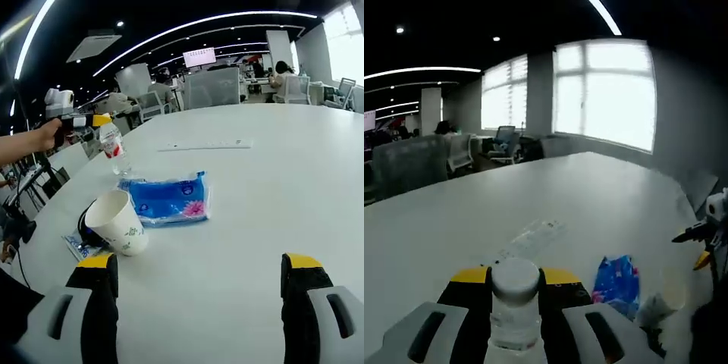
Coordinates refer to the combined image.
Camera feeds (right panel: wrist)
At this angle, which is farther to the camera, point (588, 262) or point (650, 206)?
point (650, 206)

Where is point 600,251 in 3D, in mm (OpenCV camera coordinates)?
(134, 160, 340)

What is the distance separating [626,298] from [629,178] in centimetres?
69.3

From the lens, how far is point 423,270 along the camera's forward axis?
9.51 inches

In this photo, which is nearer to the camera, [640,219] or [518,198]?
[640,219]

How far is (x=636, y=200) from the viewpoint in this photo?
22.45 inches

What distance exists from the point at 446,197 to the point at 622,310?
661 millimetres

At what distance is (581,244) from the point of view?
1.192 ft

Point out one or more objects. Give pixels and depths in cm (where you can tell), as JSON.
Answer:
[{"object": "blue packet", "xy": [618, 279], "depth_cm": 24.9}, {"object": "clear water bottle", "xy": [514, 306]}]

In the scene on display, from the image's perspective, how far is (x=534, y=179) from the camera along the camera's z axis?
0.72 m

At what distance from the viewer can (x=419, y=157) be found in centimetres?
65.8

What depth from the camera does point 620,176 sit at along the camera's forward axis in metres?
0.81

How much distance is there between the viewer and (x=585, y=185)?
66.9 cm

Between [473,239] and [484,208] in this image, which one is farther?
[484,208]

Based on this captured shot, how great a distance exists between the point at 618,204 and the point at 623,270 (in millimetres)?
297

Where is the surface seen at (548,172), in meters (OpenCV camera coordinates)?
(0.013, -0.047, 0.806)

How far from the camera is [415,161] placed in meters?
0.64

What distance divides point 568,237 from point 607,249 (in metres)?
0.10
